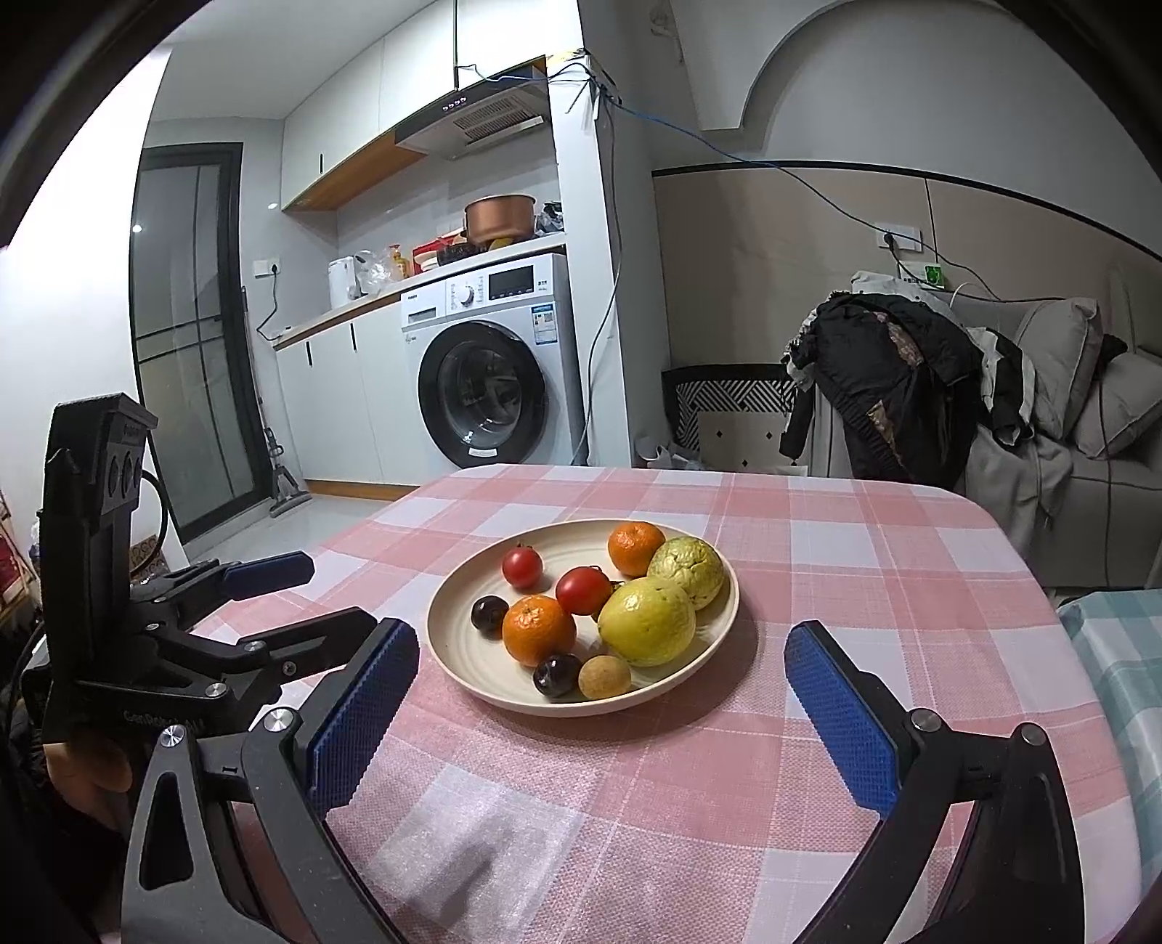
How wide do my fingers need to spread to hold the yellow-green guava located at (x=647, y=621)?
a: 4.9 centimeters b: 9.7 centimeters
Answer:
a
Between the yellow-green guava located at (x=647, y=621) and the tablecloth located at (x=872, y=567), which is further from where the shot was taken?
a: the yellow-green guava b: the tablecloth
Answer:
b
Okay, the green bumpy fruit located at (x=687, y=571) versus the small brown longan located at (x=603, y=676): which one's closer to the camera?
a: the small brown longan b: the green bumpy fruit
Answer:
a
